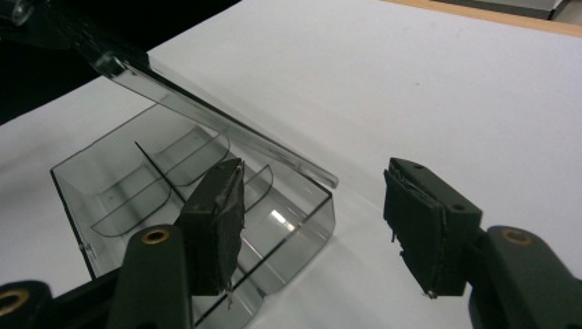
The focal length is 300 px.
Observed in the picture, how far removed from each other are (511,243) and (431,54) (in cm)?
28.3

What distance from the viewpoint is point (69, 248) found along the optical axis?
23.2 centimetres

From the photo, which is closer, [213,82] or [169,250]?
[169,250]

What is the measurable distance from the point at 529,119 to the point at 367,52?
16.4 centimetres

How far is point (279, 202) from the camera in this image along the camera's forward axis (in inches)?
8.53

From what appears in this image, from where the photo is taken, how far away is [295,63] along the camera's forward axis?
33.5cm

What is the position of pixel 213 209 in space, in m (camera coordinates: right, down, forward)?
(-0.018, 0.011, 0.071)

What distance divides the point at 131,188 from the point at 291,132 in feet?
0.484

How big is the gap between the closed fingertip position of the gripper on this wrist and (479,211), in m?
0.056

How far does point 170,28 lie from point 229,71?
0.255m

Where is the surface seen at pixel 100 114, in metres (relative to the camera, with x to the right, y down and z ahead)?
(-0.222, -0.058, 0.348)

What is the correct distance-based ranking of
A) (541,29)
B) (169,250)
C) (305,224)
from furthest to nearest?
(541,29) > (305,224) > (169,250)

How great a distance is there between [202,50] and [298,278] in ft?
1.112

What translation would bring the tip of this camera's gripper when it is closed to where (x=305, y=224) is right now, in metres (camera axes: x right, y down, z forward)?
(-0.001, 0.024, 0.042)

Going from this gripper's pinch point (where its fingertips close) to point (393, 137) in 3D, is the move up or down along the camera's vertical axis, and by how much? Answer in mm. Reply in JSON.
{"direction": "up", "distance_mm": 27}

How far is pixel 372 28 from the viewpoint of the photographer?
1.150 feet

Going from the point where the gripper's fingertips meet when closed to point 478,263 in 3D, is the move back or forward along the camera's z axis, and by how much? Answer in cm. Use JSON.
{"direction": "back", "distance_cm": 4.6}

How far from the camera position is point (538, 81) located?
0.244 metres

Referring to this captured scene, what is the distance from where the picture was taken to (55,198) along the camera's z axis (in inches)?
10.70

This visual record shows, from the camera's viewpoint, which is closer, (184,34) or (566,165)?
(566,165)

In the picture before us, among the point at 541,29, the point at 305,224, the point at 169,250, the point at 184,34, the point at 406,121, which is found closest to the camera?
the point at 169,250

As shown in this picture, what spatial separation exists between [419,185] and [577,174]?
17.8cm

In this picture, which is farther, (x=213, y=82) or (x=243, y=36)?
(x=243, y=36)

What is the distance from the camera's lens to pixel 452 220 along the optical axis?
2.70 inches

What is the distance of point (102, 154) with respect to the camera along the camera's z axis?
24.2 cm

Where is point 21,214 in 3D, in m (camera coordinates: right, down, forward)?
(-0.242, 0.045, 0.267)

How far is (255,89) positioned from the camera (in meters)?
0.317
